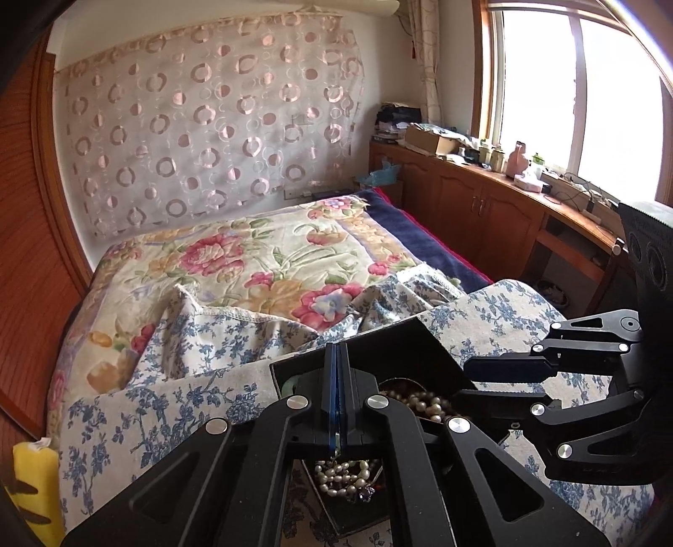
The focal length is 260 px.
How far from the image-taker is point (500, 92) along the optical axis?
1181 millimetres

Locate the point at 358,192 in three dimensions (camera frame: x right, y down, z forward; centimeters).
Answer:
(12.3, -51.9, 137.1)

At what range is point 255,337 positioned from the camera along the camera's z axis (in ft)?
1.971

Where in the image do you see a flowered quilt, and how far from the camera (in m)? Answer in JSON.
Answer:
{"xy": [235, 261], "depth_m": 0.884}

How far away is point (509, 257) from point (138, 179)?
2.374 metres

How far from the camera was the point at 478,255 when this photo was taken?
1.342 m

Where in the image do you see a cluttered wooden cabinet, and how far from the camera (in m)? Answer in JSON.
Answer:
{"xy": [483, 202], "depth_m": 1.197}

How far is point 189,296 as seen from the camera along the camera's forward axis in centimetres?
66.9

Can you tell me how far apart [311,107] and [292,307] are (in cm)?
161.2

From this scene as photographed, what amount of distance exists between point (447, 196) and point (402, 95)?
3.715ft

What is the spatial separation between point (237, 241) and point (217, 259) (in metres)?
0.135

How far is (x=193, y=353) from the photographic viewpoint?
50.2 centimetres

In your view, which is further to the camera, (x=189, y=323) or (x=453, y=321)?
(x=189, y=323)

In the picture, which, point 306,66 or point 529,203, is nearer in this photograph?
point 529,203

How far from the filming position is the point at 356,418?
76 mm

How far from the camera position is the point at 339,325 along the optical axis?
1.869ft

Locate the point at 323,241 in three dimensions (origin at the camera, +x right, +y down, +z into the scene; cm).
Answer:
(-5.1, -17.5, 99.7)

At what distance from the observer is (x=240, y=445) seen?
0.064m

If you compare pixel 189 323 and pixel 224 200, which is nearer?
pixel 189 323
